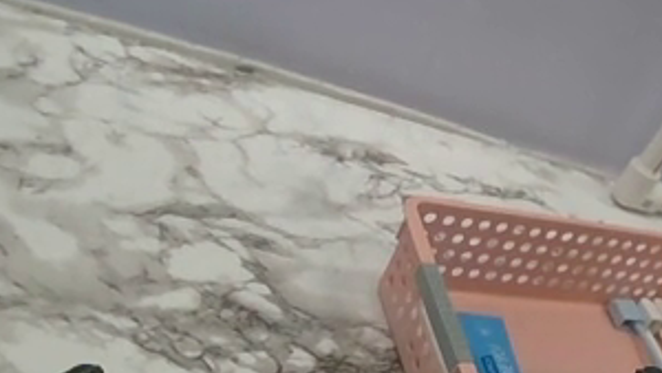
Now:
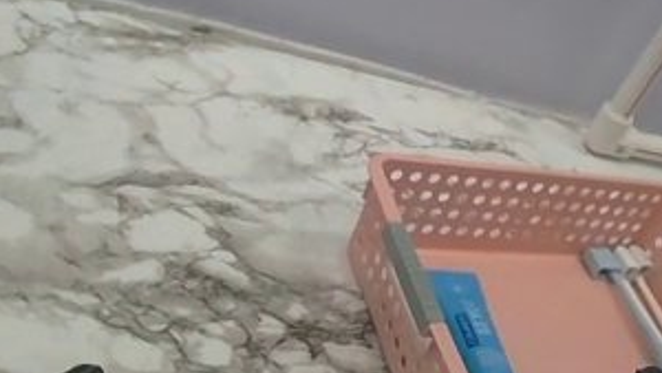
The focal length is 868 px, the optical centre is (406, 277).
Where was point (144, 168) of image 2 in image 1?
[185, 200]
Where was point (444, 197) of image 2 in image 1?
[475, 241]
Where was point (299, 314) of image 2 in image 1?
[328, 348]
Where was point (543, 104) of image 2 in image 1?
[573, 156]
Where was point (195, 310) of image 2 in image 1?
[229, 339]
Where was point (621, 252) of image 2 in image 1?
[645, 304]
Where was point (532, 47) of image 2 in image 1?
[565, 100]
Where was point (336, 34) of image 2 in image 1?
[374, 79]
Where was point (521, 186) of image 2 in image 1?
[551, 234]
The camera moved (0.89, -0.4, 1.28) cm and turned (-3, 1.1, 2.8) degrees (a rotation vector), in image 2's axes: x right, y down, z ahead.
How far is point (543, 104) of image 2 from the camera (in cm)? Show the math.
In image 1: (573, 156)
Lens distortion: small
Without the rotation = (573, 156) rotated by (3, -1.1, -2.8) degrees = (550, 102)
Shift in x = 550 − 543 = 7 px, too small to triangulate
Estimated depth ≈ 89.6 cm
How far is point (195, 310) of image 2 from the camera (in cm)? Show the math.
In image 1: (229, 339)
Lens distortion: small
Without the rotation = (229, 339) rotated by (3, -1.1, -2.8) degrees = (214, 303)
Shift in x = 214 − 195 = 19 px
Pixels from centre = 214 − 406 = -192 px
Depth = (focal length × move right − pixels from centre × move ahead) / shift = (868 × 0.89 − (-192) × 1.28) / 19 = (772.52 − (-245.76)) / 19 = 1018.28 / 19 = 53.6 cm
